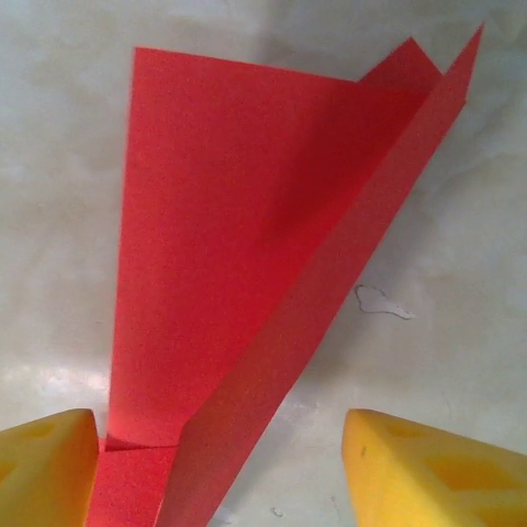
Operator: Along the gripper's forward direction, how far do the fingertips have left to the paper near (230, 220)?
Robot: Close to 31mm.
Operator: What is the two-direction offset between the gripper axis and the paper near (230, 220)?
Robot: You'd move 2mm to the right and 37mm up.
